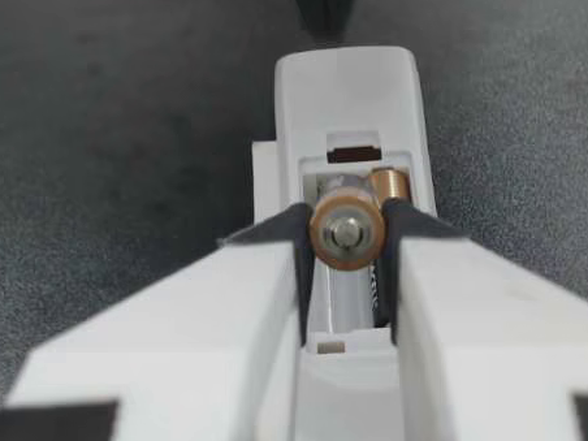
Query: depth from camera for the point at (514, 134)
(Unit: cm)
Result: 27 centimetres
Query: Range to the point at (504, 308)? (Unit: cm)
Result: 8 centimetres
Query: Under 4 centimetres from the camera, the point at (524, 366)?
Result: no
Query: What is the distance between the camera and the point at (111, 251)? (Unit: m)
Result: 0.26 metres
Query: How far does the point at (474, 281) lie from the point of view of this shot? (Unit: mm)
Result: 85 millimetres
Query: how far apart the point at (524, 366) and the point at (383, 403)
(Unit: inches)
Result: 5 inches
